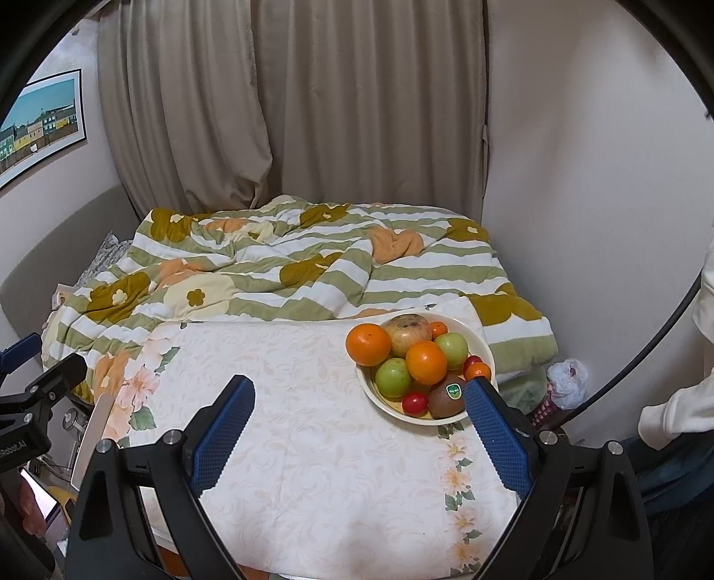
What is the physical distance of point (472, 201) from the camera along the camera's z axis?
4.314 feet

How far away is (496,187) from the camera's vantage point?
3.632 feet

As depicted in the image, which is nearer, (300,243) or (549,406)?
(549,406)

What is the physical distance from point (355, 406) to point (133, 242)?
4.105 ft

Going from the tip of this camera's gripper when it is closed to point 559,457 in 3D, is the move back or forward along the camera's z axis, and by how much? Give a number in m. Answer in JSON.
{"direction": "back", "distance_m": 0.074}

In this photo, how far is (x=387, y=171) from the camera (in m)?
1.34

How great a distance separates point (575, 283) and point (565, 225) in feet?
0.63

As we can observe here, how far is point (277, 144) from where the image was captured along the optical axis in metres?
1.20

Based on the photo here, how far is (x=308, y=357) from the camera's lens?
424 millimetres

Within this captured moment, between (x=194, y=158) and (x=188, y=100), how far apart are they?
1.127 feet

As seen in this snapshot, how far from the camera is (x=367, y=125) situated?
115.1 centimetres

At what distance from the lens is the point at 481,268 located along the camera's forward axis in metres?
0.87

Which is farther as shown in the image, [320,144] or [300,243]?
[320,144]

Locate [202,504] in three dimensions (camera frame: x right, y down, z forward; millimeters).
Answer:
(-197, 255, 237)

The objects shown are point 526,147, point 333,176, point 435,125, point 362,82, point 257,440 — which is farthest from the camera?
point 333,176

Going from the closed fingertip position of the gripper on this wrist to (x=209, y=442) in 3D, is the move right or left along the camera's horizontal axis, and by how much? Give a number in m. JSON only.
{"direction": "left", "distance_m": 0.048}

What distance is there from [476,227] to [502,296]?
599 mm

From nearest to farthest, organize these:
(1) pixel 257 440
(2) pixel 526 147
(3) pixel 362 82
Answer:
(1) pixel 257 440, (2) pixel 526 147, (3) pixel 362 82

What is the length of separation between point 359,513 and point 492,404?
0.853ft

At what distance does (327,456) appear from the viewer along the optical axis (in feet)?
1.00

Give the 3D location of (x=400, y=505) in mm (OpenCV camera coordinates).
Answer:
(50, 232, 252)

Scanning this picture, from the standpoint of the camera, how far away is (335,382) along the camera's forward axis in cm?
38.9

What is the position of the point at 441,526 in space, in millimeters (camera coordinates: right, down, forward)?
(96, 252, 225)

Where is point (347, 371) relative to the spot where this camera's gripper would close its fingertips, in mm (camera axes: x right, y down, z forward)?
(-16, 63, 273)

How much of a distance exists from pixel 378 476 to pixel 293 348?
243 mm

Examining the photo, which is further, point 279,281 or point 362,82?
point 362,82

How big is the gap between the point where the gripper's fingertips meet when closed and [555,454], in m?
0.09
